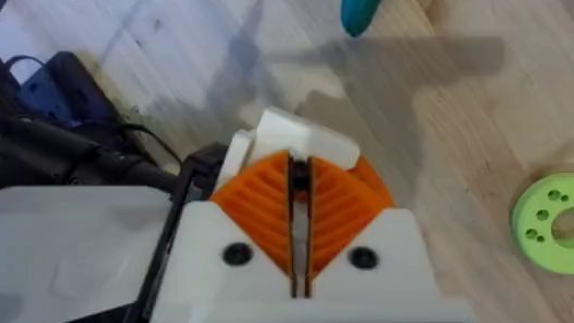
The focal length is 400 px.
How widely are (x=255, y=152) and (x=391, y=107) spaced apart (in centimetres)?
19.8

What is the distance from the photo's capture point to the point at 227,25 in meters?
0.362

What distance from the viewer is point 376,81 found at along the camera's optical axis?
1.159 feet

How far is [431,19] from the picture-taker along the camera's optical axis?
13.19 inches

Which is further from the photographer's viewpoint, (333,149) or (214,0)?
(214,0)

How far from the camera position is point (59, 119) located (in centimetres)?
39.3

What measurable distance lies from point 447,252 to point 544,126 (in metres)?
0.140

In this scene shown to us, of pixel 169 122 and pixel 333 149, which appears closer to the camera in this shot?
pixel 333 149

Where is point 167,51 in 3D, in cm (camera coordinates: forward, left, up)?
(37.6, 11.3, 10.4)

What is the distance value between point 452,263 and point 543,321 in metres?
0.102

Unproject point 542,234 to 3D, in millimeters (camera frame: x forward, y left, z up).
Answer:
(342, -219, -63)

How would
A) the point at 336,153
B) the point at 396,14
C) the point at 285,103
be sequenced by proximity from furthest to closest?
the point at 285,103
the point at 396,14
the point at 336,153

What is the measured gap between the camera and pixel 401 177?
369mm

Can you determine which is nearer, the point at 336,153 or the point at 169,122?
the point at 336,153

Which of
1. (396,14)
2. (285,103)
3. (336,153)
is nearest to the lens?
(336,153)

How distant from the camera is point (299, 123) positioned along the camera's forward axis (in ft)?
0.629

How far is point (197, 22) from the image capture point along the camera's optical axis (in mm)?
366

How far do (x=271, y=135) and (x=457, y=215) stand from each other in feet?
0.818

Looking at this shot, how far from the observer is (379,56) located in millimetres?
348

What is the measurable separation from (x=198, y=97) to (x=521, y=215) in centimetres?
30.8

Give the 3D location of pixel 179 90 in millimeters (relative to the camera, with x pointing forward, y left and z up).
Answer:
(383, 103, 68)

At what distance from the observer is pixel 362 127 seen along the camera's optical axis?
14.37 inches

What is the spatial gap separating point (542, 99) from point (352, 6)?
7.11 inches
